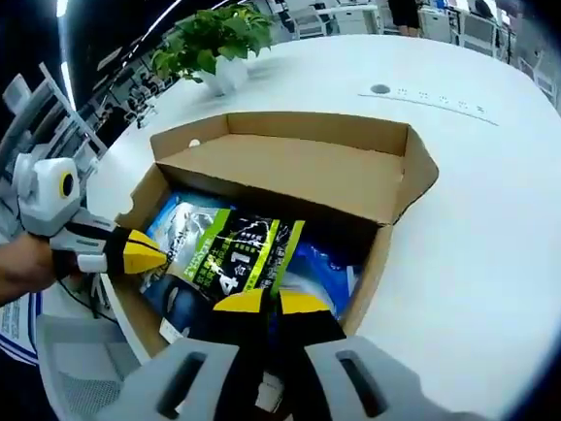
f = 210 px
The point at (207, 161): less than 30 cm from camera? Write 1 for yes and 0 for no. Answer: 1
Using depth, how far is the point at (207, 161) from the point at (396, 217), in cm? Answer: 19.4 cm
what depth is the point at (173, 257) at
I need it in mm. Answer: 175 mm
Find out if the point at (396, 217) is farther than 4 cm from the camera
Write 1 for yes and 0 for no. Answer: 1
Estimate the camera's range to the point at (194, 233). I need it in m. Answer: 0.176 m
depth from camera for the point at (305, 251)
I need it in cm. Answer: 14.3 cm
